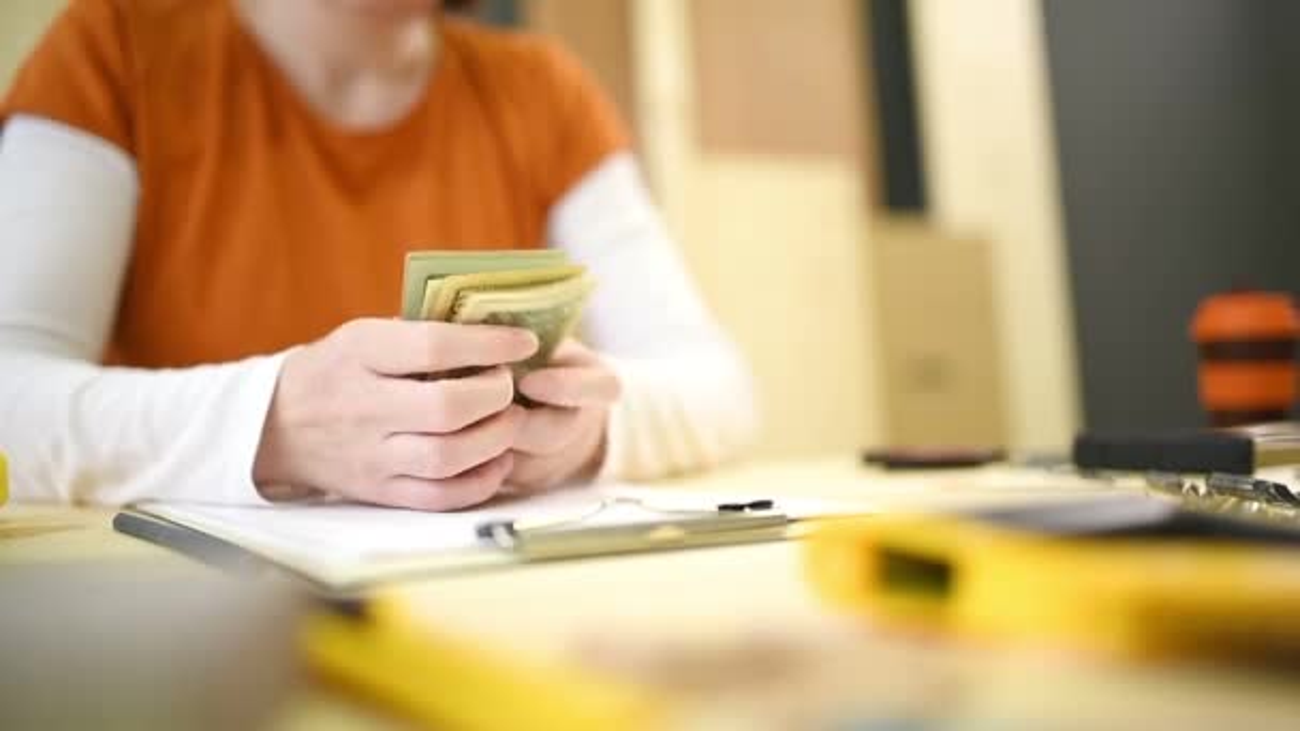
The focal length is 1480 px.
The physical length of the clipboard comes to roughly 254 millimetres.
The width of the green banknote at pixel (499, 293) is 57 millimetres.
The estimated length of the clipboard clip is 118 millimetres.
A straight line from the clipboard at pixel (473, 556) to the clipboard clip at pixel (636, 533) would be 65 millimetres long.
